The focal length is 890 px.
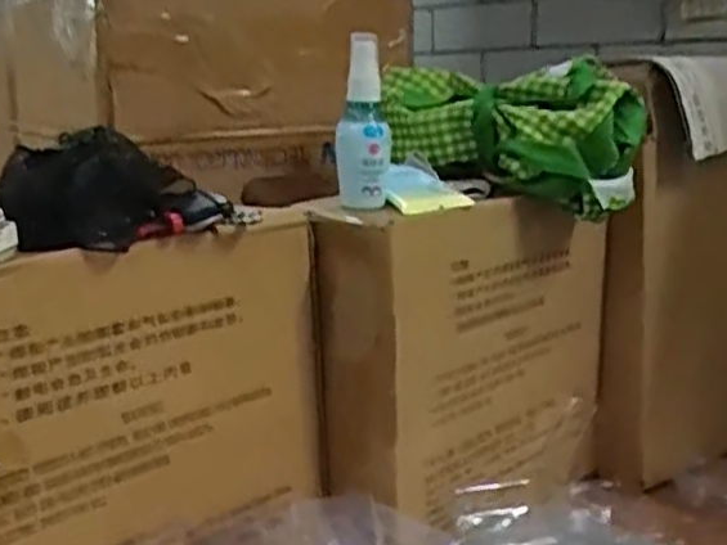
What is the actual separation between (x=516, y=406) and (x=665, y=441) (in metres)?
0.201

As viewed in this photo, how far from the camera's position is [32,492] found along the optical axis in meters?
0.500

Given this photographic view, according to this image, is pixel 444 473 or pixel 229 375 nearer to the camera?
pixel 229 375

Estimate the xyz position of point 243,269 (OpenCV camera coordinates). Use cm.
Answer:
(-7.7, -0.2, 58.0)

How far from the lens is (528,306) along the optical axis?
705 mm

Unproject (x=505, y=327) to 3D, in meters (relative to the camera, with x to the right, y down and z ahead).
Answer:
(0.110, 0.043, 0.690)

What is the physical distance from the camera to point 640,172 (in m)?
0.760

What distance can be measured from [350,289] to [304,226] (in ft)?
0.180

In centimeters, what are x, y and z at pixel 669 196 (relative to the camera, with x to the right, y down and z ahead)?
(26.3, -6.6, 75.8)

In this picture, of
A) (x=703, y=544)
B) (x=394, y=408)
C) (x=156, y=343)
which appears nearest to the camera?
(x=156, y=343)

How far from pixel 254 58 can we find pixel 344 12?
94mm

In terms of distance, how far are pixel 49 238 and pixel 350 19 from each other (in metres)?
0.436

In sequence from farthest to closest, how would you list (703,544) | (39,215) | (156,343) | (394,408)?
(703,544), (394,408), (156,343), (39,215)

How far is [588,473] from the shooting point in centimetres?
79.4

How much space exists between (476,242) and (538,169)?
73mm

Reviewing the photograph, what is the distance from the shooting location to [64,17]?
800 mm

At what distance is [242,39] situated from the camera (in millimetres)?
803

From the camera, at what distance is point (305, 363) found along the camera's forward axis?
0.618 m

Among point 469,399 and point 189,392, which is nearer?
point 189,392

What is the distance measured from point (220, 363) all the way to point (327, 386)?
0.084m

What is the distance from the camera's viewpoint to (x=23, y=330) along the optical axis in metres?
0.478

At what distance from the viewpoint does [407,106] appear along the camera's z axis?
2.418 ft

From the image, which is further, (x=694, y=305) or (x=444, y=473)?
(x=694, y=305)
